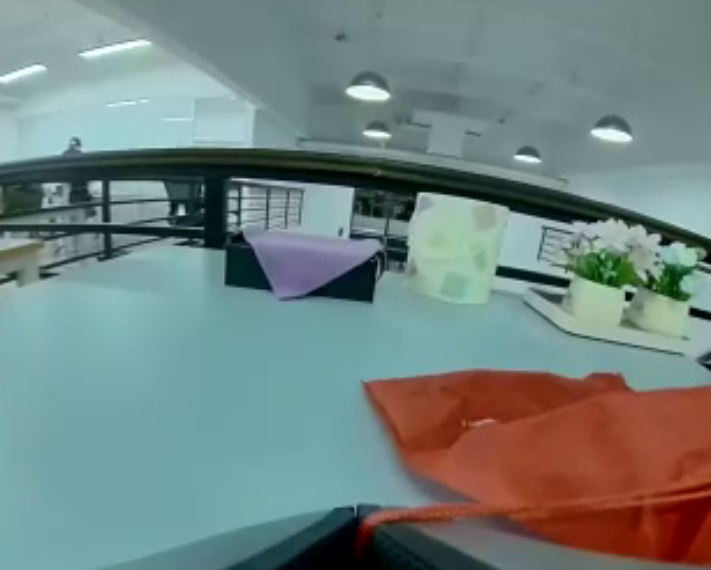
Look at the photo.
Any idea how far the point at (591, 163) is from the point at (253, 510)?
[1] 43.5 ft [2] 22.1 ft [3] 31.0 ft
2

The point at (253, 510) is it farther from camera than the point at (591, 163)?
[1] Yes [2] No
2

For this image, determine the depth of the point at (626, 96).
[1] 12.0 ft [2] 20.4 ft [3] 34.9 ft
1

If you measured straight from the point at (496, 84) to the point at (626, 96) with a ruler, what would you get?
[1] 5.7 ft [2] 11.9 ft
1

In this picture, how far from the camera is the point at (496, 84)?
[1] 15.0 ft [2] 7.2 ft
1

